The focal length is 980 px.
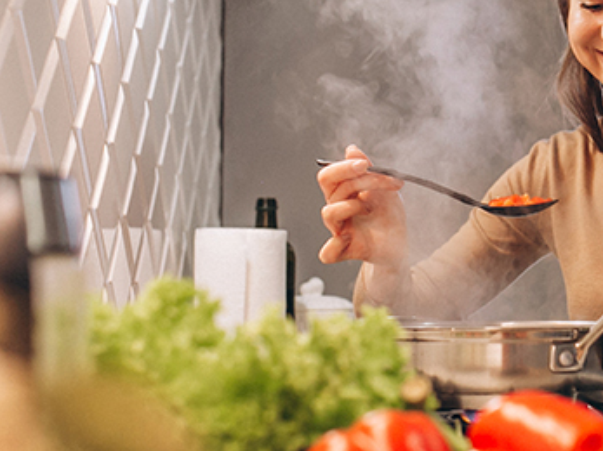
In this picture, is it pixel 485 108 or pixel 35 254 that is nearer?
pixel 35 254

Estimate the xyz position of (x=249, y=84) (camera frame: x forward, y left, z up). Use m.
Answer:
(2.17, 0.11, 0.31)

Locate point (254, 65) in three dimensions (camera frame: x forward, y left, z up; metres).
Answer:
(2.16, 0.10, 0.35)

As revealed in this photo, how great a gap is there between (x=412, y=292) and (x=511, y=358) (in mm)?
744

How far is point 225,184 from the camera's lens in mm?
2203

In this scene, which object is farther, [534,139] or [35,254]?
[534,139]

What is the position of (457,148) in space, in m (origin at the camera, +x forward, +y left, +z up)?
(2.09, -0.34, 0.17)

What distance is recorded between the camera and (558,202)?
64.4 inches

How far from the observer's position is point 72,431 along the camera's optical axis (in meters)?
0.48

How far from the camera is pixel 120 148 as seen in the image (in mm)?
1298

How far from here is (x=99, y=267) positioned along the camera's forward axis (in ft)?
3.66

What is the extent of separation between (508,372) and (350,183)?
560 mm

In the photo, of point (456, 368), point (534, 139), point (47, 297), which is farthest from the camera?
point (534, 139)

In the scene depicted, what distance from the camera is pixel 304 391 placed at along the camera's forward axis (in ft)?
2.11

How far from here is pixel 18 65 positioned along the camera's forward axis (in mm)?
928

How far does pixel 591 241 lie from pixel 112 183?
816mm

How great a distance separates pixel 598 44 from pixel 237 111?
2.91 feet

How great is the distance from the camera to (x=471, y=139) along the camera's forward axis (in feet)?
6.85

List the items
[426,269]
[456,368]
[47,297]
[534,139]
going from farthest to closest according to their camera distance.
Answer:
[534,139] → [426,269] → [456,368] → [47,297]

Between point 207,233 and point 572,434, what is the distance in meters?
0.77

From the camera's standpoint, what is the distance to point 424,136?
82.2 inches

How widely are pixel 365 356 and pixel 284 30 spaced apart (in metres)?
1.53

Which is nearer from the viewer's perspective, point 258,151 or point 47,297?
point 47,297
